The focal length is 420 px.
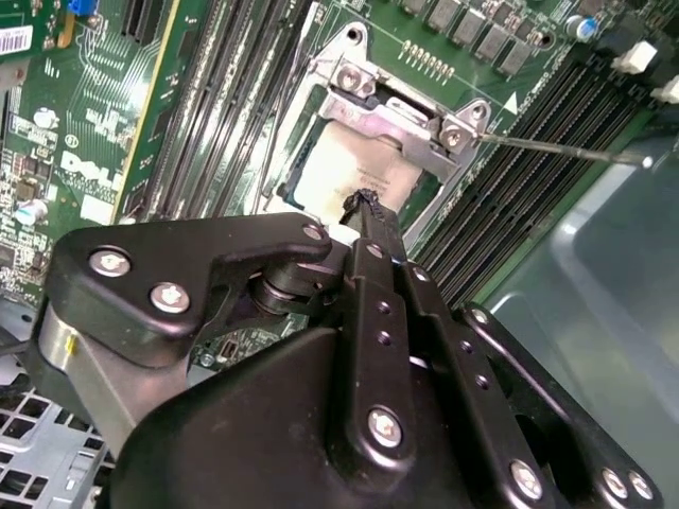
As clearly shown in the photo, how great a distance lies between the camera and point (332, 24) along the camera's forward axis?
0.149 meters

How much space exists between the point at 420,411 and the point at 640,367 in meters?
0.099

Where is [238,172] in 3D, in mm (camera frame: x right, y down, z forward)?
(-42, -33, 177)

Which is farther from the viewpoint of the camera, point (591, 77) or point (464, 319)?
point (591, 77)

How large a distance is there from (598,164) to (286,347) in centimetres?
16.4

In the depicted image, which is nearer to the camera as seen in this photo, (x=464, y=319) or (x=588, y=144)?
(x=464, y=319)

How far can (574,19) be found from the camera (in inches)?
5.82

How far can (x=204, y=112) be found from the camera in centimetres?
16.3

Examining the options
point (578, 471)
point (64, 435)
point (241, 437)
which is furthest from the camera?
point (64, 435)

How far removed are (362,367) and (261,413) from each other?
0.019 m

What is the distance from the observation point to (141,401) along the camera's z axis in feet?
0.219

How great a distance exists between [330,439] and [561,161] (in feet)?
0.520

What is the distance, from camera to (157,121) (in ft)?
0.484

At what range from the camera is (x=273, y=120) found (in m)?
0.166

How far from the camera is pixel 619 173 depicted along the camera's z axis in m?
0.177

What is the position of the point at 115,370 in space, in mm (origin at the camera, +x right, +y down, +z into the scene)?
(-37, 20, 69)

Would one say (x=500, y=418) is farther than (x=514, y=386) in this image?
No

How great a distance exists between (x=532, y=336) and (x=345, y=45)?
14.2 centimetres

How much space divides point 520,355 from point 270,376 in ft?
0.241

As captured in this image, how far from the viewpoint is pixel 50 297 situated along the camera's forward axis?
0.238ft

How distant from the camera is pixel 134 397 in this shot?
0.220 ft

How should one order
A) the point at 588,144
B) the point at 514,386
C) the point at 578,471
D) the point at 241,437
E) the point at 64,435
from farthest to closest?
the point at 64,435 > the point at 588,144 > the point at 514,386 > the point at 578,471 > the point at 241,437

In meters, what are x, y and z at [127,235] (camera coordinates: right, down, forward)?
(-0.041, -0.003, 0.081)
